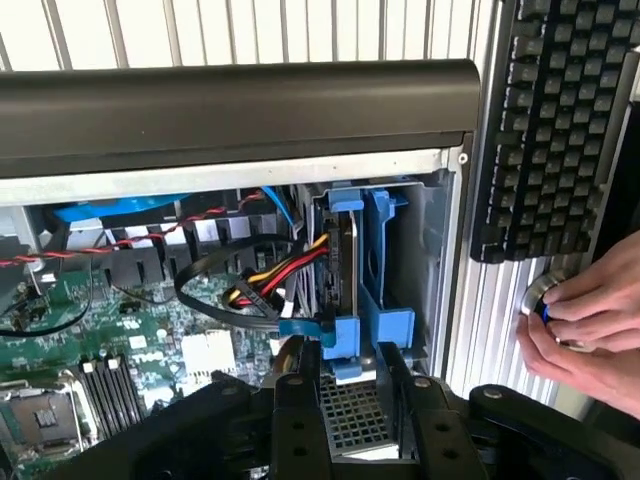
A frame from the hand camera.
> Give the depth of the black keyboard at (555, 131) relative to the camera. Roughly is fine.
It's 34 cm away.
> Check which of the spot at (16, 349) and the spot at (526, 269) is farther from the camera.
It's the spot at (526, 269).
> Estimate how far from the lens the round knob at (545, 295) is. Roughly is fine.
Somewhere near 44 cm.
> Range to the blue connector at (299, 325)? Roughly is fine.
Approximately 17 cm.
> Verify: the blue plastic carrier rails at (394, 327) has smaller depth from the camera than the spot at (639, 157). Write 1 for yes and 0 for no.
1
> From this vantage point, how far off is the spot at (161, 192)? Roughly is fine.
Roughly 17 cm.
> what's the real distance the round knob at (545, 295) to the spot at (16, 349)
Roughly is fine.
That's roughly 53 cm.
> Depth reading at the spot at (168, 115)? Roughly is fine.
About 15 cm.
